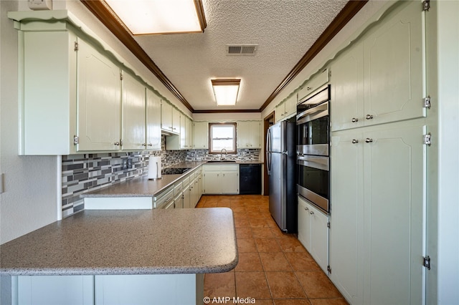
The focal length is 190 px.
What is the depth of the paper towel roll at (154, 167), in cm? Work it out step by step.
Edge pixels: (155, 156), (154, 179)
Actual span ≈ 31.2 cm
Span in the image = √((155 − 154)² + (179 − 156)²) = 23 px
Depth = focal length × actual span / span in the image = 190 × 31.2 / 23 = 257.7 cm
